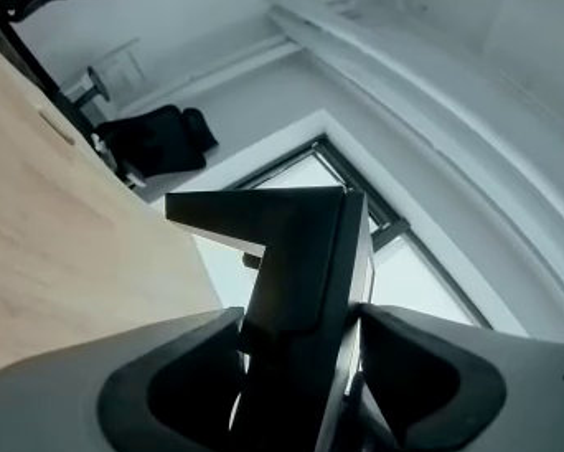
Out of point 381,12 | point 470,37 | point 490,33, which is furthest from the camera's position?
point 381,12

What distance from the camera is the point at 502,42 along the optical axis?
120.8 cm

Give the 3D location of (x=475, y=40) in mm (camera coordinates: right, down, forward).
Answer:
(1629, -1500, 1389)

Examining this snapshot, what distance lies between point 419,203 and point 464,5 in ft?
5.85

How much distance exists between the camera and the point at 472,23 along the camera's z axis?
131.2 centimetres

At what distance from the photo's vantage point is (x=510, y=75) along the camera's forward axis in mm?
1327

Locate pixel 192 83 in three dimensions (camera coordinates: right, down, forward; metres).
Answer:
(-0.701, -1.063, 1.654)

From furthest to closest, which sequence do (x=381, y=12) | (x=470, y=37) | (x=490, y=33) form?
1. (x=381, y=12)
2. (x=470, y=37)
3. (x=490, y=33)

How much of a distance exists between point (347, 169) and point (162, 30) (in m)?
1.82

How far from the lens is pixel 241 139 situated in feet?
5.43

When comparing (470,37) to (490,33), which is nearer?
(490,33)

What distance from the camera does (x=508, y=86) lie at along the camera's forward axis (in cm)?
132.3

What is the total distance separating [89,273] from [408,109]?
1494mm

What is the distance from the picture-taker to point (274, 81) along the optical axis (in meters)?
1.84

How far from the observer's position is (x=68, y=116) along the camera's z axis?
0.95 m

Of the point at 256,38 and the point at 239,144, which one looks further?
the point at 256,38

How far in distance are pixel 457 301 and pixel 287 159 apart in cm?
155.1

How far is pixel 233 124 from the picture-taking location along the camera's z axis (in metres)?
1.72

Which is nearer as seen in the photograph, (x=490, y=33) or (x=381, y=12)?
(x=490, y=33)

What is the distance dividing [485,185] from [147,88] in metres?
2.50

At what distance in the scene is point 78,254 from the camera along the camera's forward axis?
0.36 m

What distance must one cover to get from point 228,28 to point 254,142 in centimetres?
116.7

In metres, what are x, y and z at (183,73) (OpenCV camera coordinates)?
(-0.892, -1.319, 1.882)
